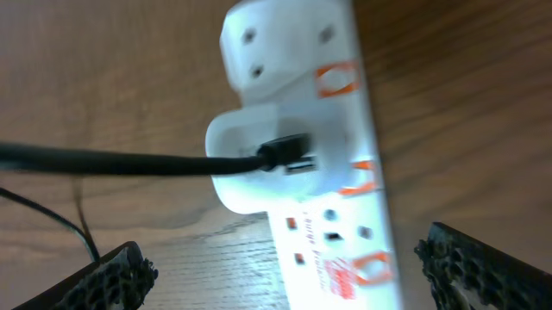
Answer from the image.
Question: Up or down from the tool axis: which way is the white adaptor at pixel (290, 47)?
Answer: up

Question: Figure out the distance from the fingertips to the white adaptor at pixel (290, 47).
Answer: 0.102 m

